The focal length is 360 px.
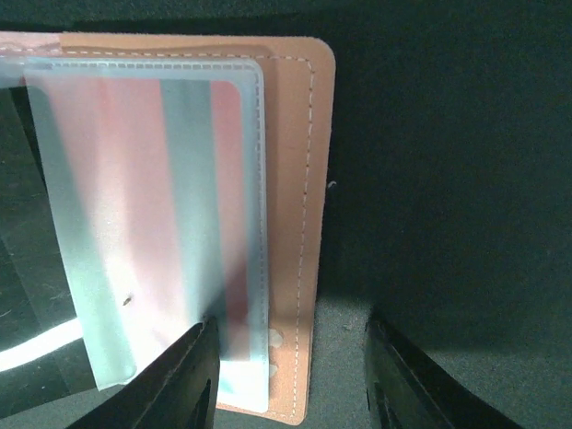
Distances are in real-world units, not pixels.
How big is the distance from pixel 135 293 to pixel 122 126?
45 millimetres

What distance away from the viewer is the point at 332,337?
98mm

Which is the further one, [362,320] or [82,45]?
[362,320]

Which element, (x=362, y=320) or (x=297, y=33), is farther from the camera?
(x=362, y=320)

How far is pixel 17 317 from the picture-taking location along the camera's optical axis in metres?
0.11

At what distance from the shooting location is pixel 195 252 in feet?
0.29

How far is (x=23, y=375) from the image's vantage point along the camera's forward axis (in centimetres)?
11.9

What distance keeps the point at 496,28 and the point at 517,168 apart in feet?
0.09

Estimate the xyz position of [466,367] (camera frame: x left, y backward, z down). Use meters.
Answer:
(-0.047, -0.094, 0.040)

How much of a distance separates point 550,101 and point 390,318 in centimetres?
5.8

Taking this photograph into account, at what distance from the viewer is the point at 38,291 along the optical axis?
3.97 inches

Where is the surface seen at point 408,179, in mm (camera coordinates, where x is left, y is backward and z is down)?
(-26, -77, -8)

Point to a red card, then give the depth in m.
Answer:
(137,178), 0.082 m

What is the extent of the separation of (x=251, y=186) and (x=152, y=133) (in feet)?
0.08

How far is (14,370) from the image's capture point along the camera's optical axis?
119 millimetres

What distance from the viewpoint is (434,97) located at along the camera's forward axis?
7.0 cm

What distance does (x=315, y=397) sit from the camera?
108mm
